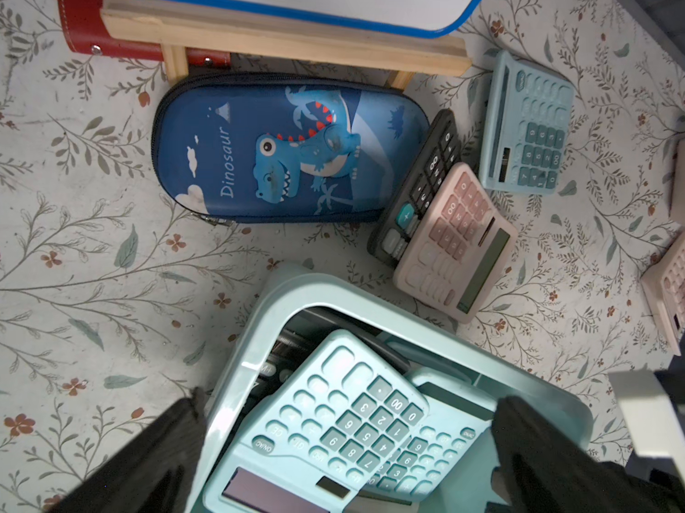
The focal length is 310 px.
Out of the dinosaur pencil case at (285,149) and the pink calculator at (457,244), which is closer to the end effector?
the dinosaur pencil case
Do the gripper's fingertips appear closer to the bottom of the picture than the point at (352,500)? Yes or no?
no
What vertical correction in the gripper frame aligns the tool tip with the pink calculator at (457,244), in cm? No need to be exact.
5cm down
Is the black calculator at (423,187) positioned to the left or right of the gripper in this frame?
right
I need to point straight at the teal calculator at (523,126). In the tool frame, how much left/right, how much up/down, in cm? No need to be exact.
19cm right and 4cm up
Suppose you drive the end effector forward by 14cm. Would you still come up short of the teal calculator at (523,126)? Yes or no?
yes
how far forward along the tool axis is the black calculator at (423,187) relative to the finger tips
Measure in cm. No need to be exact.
17cm
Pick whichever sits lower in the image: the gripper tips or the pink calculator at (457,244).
the gripper tips
